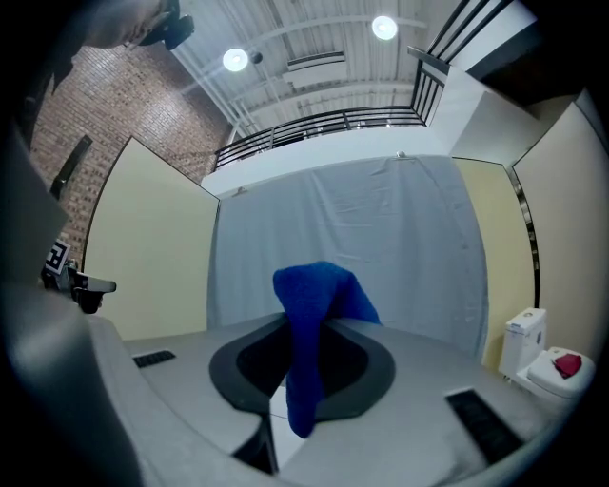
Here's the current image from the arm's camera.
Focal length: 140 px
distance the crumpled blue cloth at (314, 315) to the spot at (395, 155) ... 109.2cm
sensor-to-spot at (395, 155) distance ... 77.6cm
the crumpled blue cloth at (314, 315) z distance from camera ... 9.1cm
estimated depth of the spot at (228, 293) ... 91.1cm
